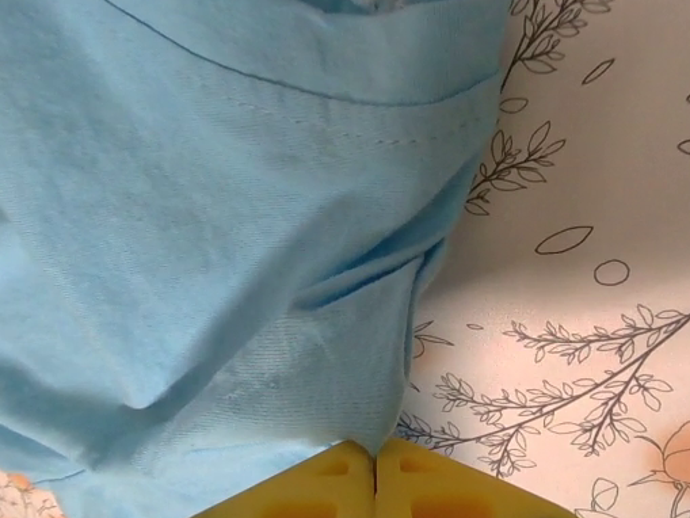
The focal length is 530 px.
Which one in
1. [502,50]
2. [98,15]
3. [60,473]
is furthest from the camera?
[60,473]

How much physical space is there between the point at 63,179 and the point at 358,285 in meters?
0.082

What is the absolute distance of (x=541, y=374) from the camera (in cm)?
11.6

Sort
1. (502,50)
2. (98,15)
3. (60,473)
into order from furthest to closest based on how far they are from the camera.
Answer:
(60,473), (98,15), (502,50)

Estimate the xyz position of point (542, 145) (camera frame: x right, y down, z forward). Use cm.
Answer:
(3.7, -2.1, 9.6)

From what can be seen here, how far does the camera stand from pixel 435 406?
131 millimetres

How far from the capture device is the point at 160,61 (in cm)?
11.1

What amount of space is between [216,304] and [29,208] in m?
0.055

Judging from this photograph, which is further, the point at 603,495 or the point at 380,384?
the point at 603,495

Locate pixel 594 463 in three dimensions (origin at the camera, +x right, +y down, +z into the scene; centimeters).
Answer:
(5.8, 4.8, 12.0)

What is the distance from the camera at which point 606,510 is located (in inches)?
4.90

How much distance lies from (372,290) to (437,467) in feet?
0.110

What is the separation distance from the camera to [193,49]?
0.107m

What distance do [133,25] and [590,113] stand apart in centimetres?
9.2

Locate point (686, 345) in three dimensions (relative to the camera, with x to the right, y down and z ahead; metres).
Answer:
(0.068, 0.017, 0.101)

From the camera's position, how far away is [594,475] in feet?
0.398

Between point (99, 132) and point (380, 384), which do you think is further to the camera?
point (99, 132)

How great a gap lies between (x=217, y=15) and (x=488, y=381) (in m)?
0.097

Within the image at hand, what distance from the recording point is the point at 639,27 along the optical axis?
8.3 cm

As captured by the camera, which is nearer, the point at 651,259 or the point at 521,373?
the point at 651,259

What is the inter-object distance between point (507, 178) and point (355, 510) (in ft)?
0.217

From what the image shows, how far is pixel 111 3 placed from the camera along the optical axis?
0.363 feet

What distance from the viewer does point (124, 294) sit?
0.143 metres
